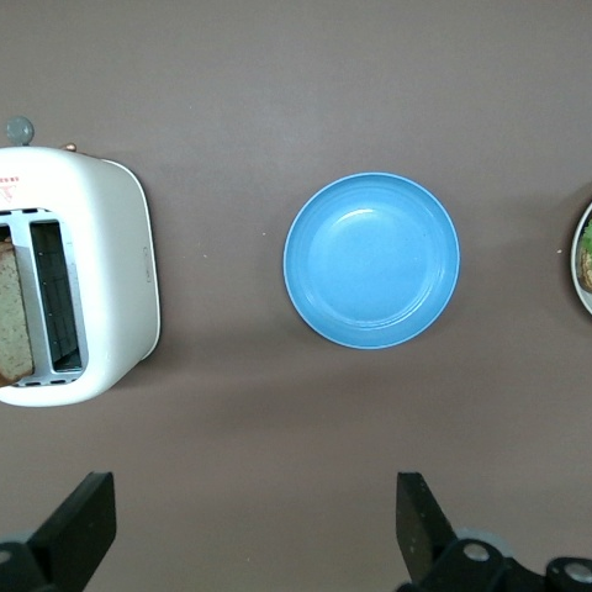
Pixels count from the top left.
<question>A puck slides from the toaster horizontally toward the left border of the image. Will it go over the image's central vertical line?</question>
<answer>no</answer>
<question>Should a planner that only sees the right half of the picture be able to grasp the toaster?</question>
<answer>no</answer>
